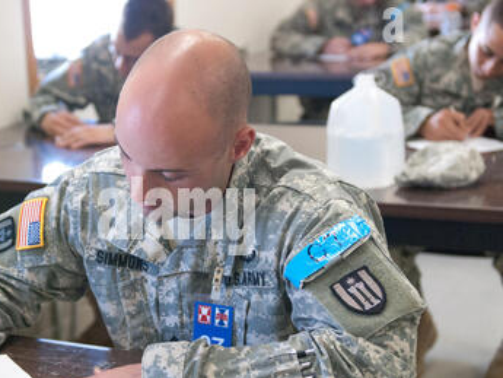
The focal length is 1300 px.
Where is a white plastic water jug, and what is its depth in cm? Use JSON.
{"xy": [366, 136], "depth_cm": 261.2}
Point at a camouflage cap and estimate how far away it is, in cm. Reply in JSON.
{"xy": [442, 167], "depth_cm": 254.2}
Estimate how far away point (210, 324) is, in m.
1.868
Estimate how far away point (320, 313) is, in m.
1.710
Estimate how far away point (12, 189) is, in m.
2.682
